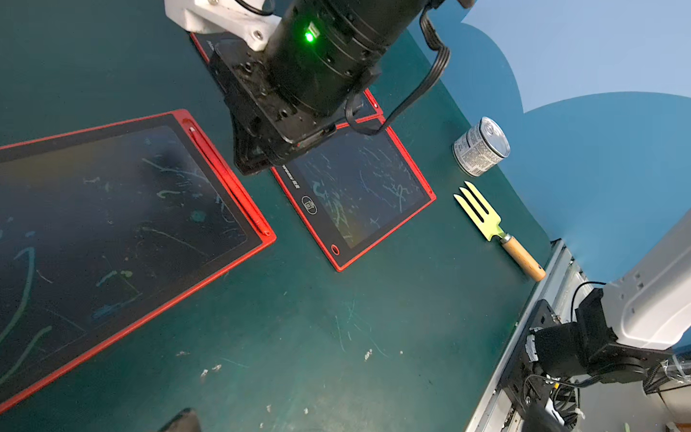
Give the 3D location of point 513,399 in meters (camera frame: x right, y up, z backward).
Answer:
(0.203, -0.206, -0.373)

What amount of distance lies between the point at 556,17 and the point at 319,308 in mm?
584

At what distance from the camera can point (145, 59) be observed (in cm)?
30.9

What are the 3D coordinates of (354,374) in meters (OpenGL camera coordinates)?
(0.009, -0.134, -0.288)

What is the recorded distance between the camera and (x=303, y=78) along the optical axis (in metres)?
0.186

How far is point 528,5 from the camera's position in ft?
1.771

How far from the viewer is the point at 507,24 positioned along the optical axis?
0.565 m

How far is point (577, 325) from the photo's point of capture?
0.382 m

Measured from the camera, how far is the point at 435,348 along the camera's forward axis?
34.9cm

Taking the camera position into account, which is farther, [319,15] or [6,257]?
[6,257]

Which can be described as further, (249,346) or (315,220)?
(315,220)

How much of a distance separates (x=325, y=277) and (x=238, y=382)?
11.1 centimetres

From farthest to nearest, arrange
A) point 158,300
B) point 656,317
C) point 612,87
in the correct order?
point 612,87
point 656,317
point 158,300

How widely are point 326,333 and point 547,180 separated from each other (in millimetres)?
536

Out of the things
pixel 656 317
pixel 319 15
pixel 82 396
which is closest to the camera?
pixel 319 15

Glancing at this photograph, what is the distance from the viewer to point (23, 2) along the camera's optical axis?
0.897 ft

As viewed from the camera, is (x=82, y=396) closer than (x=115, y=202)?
Yes

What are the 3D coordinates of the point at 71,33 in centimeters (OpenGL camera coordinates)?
(-22.5, 14.1, -28.3)

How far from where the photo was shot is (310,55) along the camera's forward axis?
17.7 cm

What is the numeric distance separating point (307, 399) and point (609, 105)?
619 mm

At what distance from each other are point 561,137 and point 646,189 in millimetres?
156

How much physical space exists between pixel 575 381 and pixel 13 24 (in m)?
0.670

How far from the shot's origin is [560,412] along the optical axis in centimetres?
40.0
